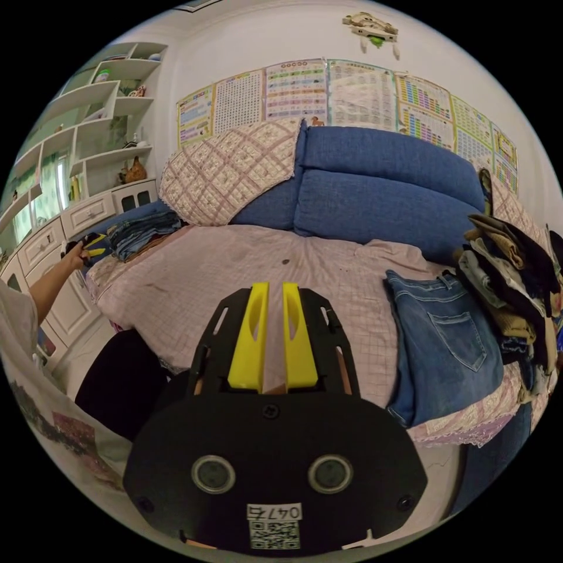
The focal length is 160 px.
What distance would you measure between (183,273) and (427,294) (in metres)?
0.984

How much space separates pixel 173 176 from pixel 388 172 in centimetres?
159.8

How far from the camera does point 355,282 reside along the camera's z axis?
58.7cm

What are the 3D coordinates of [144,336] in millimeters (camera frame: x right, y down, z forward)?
(-421, 153, 383)

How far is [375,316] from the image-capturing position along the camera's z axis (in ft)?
1.477

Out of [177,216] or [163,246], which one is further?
[177,216]

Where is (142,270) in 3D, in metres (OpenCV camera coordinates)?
(-0.716, -0.081, 0.661)

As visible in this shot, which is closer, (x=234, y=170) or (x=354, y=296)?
(x=354, y=296)

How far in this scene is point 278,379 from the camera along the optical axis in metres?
0.320

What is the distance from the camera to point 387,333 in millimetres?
397

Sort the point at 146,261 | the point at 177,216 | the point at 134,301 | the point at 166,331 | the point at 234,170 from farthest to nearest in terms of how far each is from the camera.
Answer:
1. the point at 177,216
2. the point at 234,170
3. the point at 146,261
4. the point at 134,301
5. the point at 166,331

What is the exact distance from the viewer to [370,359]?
34.5 cm

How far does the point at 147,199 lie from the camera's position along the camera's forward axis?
4.564ft

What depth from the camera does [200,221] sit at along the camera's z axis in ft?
3.564

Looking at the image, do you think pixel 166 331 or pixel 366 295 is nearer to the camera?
pixel 166 331

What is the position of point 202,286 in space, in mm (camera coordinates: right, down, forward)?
(-300, 2, 569)

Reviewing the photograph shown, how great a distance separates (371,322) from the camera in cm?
43.2

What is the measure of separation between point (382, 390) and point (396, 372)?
63 mm

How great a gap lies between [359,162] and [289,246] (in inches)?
25.60

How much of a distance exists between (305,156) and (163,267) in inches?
40.87

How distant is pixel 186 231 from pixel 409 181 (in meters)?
1.507

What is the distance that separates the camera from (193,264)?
27.46 inches

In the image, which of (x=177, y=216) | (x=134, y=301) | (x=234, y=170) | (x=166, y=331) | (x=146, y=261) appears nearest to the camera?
(x=166, y=331)
